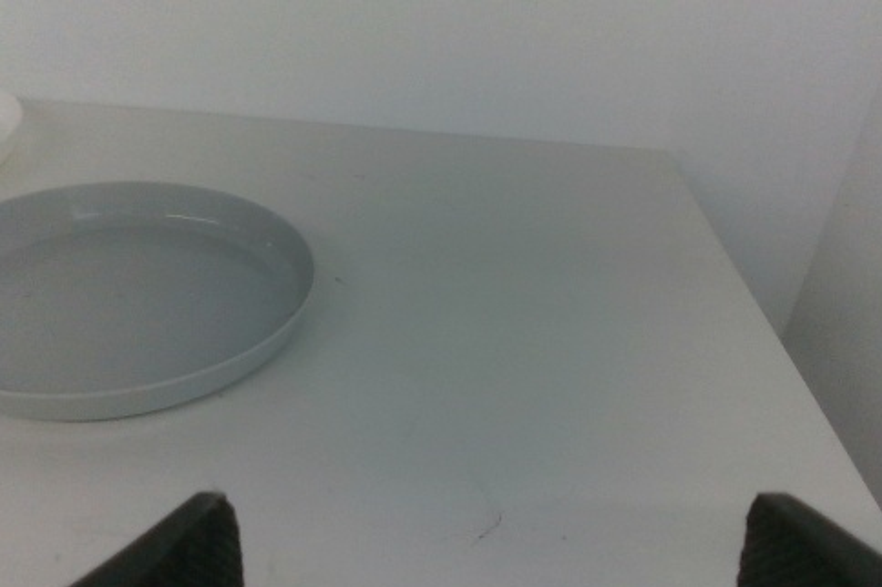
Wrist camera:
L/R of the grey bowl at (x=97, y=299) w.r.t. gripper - Left
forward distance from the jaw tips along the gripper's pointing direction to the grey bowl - 277 mm
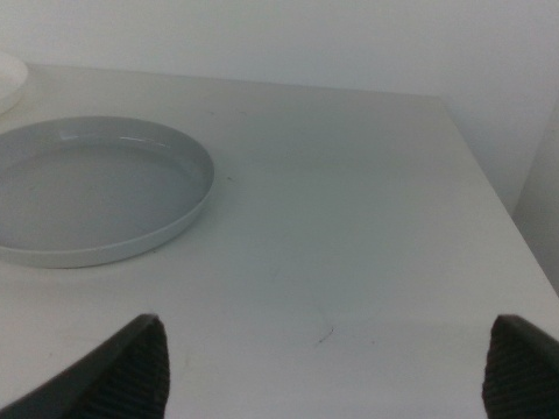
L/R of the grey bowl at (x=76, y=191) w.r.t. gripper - Left
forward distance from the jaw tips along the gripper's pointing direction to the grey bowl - 277 mm
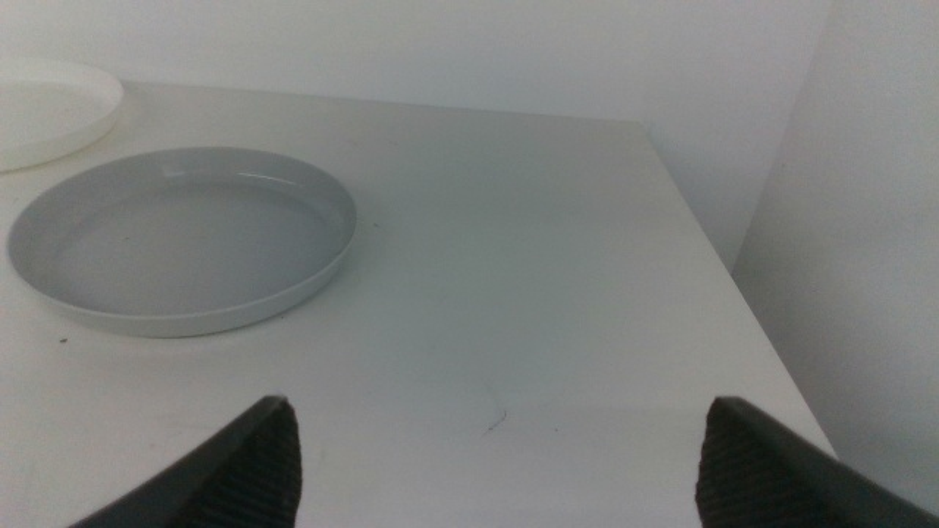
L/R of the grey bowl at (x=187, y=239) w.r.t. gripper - Left
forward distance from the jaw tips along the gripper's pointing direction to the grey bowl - 280 mm
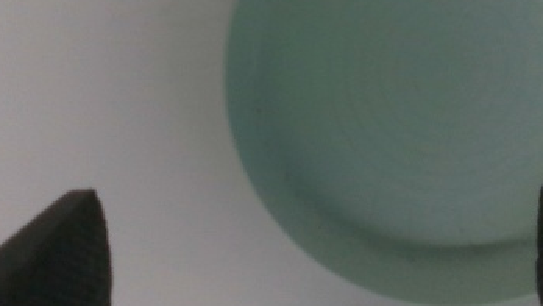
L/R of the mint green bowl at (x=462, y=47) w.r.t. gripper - Right
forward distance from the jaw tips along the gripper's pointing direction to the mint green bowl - 171 mm
